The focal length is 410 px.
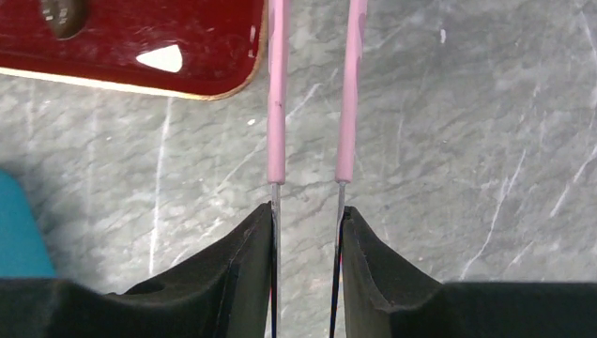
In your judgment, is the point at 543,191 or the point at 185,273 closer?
the point at 185,273

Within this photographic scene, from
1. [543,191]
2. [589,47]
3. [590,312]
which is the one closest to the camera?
[590,312]

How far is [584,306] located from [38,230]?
0.957 ft

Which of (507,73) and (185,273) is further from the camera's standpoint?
(507,73)

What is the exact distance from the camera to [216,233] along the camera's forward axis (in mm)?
269

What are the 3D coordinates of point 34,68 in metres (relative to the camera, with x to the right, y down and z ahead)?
(-0.137, -0.053, 0.218)

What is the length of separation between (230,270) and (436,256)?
23.4cm

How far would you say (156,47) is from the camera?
9.15 inches

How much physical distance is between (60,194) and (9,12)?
0.104 meters

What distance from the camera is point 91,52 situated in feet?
0.755

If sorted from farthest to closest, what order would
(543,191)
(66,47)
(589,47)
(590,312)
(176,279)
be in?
(543,191), (589,47), (66,47), (176,279), (590,312)

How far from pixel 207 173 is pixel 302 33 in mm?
103

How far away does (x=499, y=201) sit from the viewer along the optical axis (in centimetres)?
28.0

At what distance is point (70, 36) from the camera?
22.6cm

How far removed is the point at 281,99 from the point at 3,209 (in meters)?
0.187

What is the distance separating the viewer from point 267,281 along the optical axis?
121 millimetres

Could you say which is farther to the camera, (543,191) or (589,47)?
(543,191)

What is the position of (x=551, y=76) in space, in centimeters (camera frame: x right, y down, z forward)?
(16.8, -6.1, 25.8)

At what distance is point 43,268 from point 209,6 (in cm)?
18.5

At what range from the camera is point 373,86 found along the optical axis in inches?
9.86

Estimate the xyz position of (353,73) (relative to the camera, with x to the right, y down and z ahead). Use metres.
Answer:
(0.019, -0.032, 0.135)

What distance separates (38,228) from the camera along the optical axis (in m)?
0.258

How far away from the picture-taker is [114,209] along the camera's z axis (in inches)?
10.21
